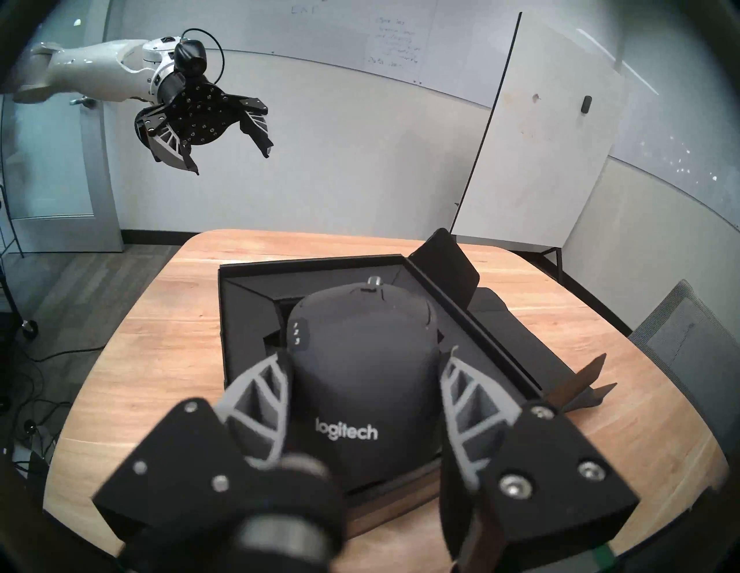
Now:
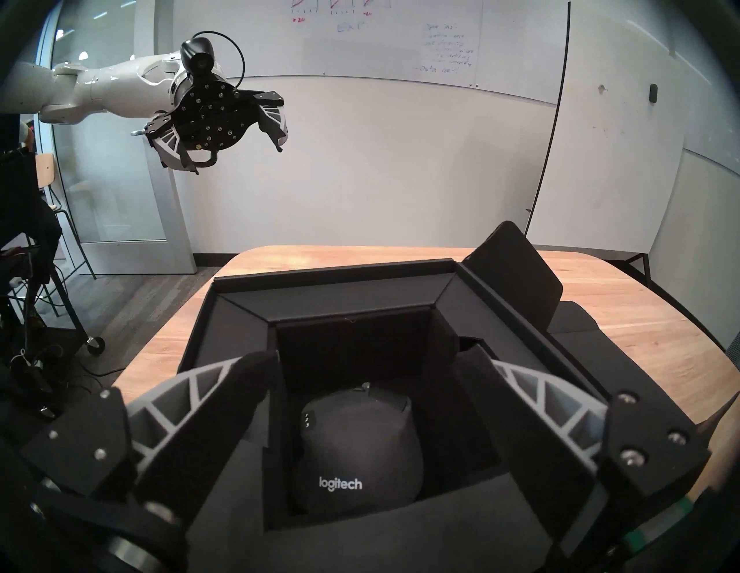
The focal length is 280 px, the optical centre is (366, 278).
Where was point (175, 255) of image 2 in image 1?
[102, 232]
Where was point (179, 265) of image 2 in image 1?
[107, 243]
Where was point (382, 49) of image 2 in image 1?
[334, 35]
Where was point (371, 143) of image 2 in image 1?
[314, 127]
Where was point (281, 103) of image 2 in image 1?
[265, 112]
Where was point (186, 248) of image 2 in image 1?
[114, 225]
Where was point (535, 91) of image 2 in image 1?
[473, 93]
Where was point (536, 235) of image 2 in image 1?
[460, 228]
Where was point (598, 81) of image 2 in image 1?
[533, 90]
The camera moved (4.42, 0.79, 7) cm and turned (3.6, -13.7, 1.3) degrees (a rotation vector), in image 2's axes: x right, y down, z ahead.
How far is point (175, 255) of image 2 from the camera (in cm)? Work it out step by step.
In image 1: (102, 232)
Lens distortion: too large to triangulate
Depth by eye ≈ 182.6 cm
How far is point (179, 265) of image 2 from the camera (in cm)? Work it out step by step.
In image 1: (107, 243)
Lens distortion: too large to triangulate
Depth by eye ≈ 186.7 cm
